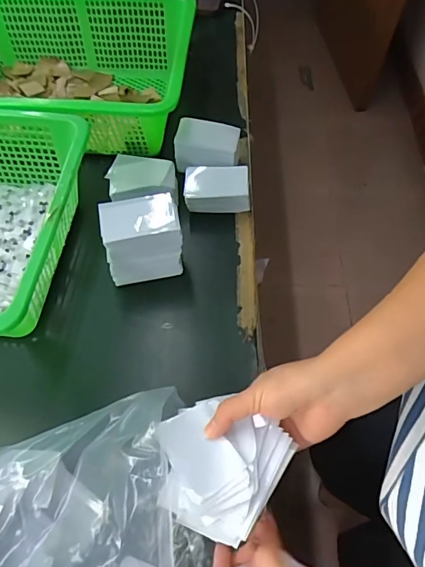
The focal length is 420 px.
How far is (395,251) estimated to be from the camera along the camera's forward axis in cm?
146.8

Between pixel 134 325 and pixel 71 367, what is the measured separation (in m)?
0.098

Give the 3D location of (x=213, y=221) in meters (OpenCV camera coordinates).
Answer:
(0.001, -0.092, 0.624)

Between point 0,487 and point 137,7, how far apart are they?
2.376 ft

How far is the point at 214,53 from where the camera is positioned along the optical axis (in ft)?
2.709

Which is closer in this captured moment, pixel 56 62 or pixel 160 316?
pixel 160 316

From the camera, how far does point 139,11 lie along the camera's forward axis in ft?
2.324

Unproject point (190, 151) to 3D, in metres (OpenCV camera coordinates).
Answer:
(-0.033, -0.196, 0.626)

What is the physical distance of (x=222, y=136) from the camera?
0.617m

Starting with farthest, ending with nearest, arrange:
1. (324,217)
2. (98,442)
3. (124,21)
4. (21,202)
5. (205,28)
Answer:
1. (324,217)
2. (205,28)
3. (124,21)
4. (21,202)
5. (98,442)

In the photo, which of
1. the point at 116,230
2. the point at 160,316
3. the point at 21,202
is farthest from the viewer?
the point at 21,202

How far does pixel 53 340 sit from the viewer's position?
549 mm

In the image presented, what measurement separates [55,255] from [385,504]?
463 mm

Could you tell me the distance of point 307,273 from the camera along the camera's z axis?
144.3 cm

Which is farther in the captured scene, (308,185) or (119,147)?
(308,185)

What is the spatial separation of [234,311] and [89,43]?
566mm

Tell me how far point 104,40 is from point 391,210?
1.174 m

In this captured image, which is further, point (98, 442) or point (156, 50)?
point (156, 50)

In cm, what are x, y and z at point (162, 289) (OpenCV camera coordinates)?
(-6.7, 0.7, 56.4)

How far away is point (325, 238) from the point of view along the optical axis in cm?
147.7

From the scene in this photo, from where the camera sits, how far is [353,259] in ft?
4.803

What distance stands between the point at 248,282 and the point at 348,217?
1074mm

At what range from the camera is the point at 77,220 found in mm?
625
